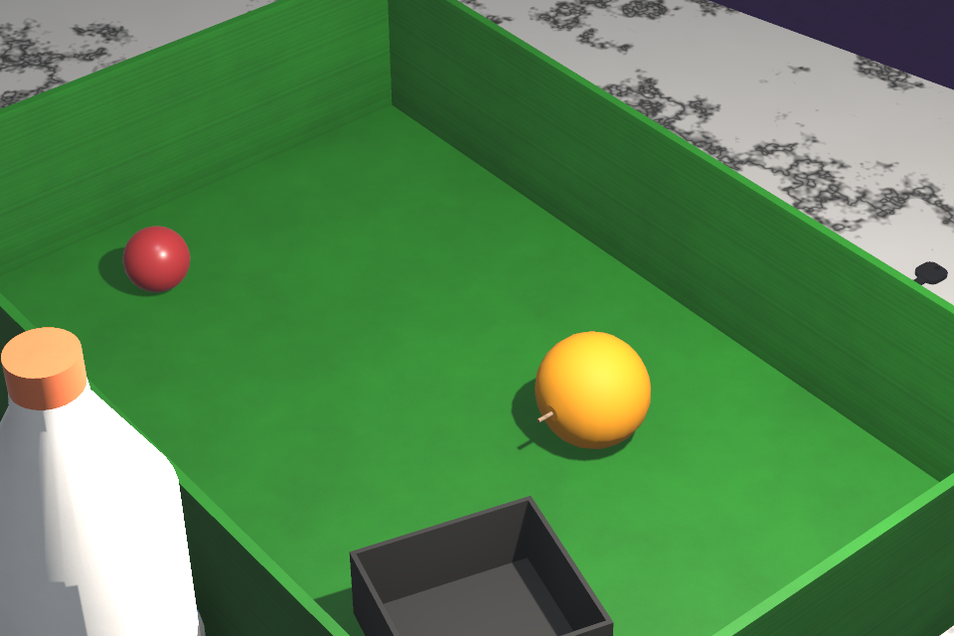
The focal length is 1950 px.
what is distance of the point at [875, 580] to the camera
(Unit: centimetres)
94.7 centimeters
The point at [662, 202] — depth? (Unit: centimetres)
122.0 centimeters
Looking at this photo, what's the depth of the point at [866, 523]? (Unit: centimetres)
109.5 centimeters
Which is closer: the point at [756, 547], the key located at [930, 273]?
the point at [756, 547]
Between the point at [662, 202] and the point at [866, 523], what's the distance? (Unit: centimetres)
24.8 centimeters
